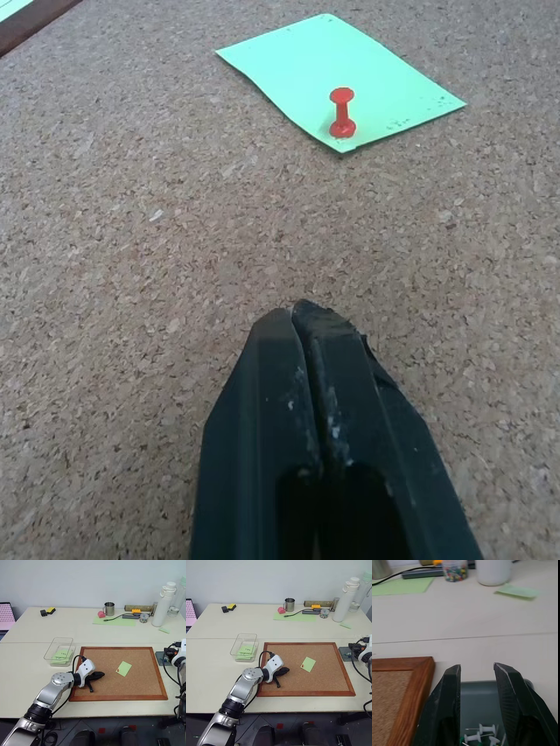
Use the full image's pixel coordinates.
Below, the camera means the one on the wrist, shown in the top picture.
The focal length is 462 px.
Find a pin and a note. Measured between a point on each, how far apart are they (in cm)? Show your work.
Pin: pixel (341, 110), depth ≈ 13.1 cm
Note: pixel (373, 64), depth ≈ 16.0 cm
Offset across the image ≈ 3.3 cm
Depth offset = 16.0 - 13.1 = 2.9 cm
Total distance = sqrt(offset across the image^2 + depth offset^2) = sqrt(3.3^2 + 2.9^2) = 4.4 cm
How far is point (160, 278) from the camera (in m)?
0.12
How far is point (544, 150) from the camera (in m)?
0.13
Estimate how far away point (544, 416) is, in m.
0.09
